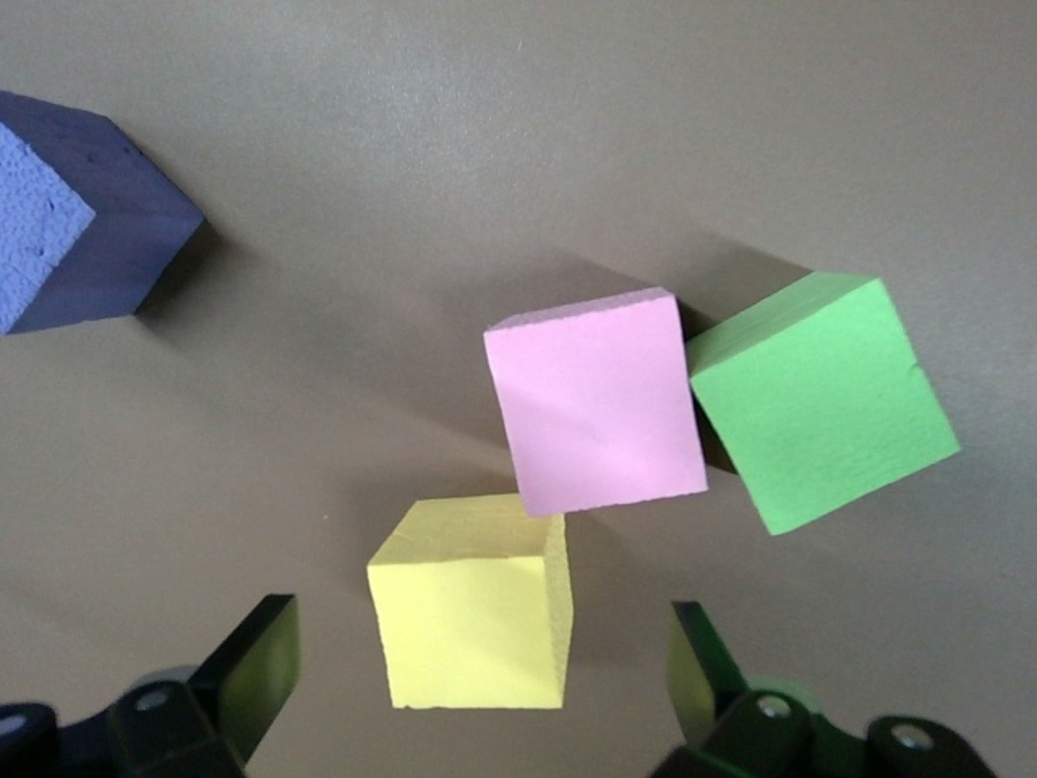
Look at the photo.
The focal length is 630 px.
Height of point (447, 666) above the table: 2.4 in
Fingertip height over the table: 4.3 in
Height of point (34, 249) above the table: 2.4 in
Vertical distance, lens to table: 9.9 in
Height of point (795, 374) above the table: 2.3 in
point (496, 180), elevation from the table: 0.0 in
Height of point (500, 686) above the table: 2.4 in
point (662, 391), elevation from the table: 2.3 in
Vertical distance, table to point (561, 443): 2.3 in
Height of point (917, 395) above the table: 2.4 in
